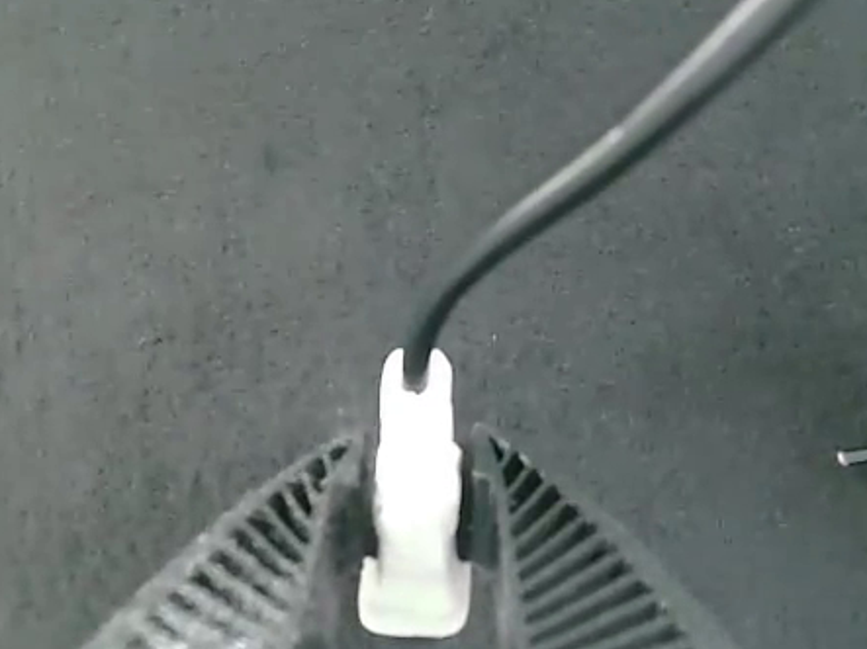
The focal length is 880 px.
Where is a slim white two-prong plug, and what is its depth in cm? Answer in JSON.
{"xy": [417, 526], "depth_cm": 12.5}
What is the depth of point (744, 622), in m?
0.196
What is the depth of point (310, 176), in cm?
25.6
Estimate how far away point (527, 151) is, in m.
0.242
